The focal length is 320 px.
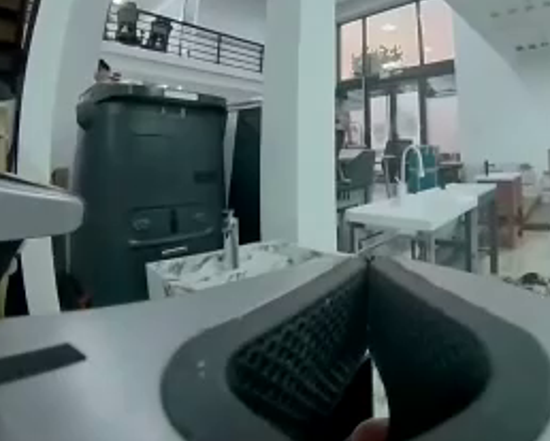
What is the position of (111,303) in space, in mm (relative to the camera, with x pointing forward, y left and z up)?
(1212, 574, -313)

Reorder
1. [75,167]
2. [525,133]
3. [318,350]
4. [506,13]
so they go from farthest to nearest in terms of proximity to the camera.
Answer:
[525,133] > [506,13] > [75,167] > [318,350]

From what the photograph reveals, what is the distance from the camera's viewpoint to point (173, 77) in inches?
245.41

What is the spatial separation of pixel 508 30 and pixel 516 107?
170.6 centimetres

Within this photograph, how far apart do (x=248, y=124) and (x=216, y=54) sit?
609.8cm

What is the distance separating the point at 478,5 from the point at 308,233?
3490mm

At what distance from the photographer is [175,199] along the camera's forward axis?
128.3 centimetres

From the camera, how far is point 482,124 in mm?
4929

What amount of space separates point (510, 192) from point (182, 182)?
3133 millimetres

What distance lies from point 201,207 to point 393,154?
12.751ft

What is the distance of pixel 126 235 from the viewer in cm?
119.5

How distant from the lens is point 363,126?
22.364 feet

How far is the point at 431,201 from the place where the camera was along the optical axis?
1830 mm

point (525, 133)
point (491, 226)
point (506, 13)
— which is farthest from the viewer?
point (525, 133)

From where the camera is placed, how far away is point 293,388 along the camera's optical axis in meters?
0.09

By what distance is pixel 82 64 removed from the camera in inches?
63.85

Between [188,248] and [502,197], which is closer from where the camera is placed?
[188,248]

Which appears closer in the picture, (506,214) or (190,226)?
(190,226)

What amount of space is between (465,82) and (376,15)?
282.1cm

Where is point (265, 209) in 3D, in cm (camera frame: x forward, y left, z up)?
(141.2, 4.1, 4.3)

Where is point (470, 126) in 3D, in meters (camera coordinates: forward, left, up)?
(5.131, -3.602, 1.569)

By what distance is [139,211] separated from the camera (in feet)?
3.96

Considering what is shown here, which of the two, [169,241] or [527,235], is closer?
[169,241]
